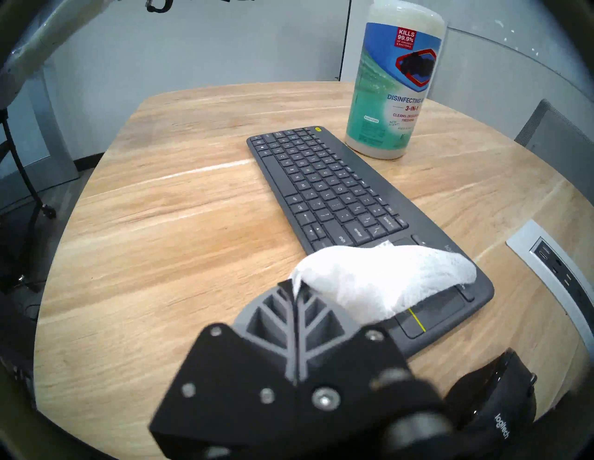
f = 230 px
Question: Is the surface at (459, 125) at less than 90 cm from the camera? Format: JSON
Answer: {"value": true}

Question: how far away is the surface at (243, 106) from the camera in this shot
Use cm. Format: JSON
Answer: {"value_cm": 50.6}

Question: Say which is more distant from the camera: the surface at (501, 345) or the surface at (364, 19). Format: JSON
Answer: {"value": "surface at (364, 19)"}

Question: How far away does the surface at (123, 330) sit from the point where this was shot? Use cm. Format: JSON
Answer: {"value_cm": 14.5}

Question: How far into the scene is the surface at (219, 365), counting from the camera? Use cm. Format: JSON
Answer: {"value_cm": 6.0}

